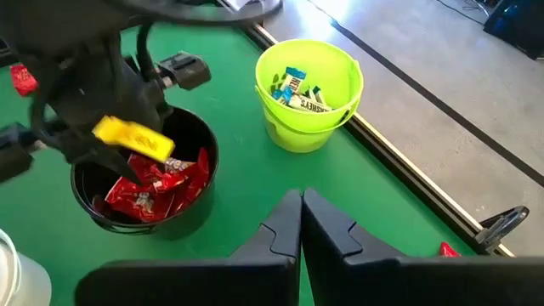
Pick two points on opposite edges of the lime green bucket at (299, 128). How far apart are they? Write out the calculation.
Actual span ≈ 14.3 cm
Edges: (263, 105), (362, 78)
Span in pixels = √((362 - 263)² + (105 - 78)²) = 103 px
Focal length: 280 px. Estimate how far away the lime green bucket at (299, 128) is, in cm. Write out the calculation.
Distance = focal length · actual span / span in pixels = 280 · 14.3 / 103 = 38.9 cm
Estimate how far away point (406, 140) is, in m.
1.564
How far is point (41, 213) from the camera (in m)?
0.356
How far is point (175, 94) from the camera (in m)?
0.486
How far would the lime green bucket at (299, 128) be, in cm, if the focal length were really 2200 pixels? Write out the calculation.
Distance = focal length · actual span / span in pixels = 2200 · 14.3 / 103 = 305.4 cm
